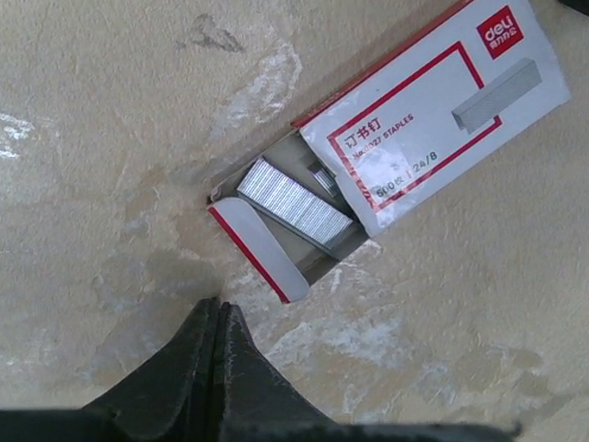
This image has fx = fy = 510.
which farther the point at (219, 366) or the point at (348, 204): the point at (348, 204)
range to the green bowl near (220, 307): not visible
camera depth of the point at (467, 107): 14.4 cm
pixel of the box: (436, 106)
